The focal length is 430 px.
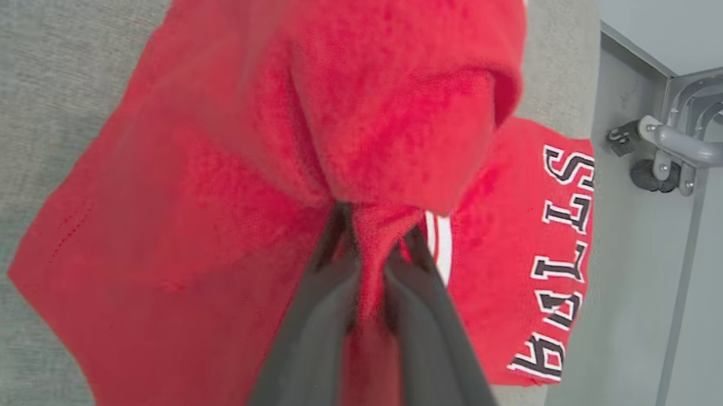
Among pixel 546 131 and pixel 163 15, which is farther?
pixel 546 131

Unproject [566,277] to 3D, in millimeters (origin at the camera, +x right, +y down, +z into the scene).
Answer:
(119, 43, 248)

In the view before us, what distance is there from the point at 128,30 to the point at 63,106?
4.1 cm

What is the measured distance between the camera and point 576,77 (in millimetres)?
302

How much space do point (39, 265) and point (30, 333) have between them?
4.1 centimetres

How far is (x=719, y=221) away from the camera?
773mm

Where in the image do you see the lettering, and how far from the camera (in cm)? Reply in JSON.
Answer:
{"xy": [558, 266], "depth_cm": 24.5}

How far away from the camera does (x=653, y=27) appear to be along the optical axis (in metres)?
0.684

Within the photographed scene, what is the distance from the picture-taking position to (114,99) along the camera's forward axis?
0.587 feet

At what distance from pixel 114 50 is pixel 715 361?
3.296ft

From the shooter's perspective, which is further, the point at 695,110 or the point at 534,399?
the point at 695,110

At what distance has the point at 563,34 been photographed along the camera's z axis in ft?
0.972

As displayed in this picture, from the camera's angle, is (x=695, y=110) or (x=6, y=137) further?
(x=695, y=110)

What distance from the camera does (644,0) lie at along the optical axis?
0.637 m

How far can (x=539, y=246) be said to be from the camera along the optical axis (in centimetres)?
24.0

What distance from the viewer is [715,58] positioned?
2.309ft

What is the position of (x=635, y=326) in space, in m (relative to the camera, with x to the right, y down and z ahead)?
(0.518, 0.236, 0.800)

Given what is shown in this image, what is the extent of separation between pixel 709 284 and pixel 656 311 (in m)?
0.105
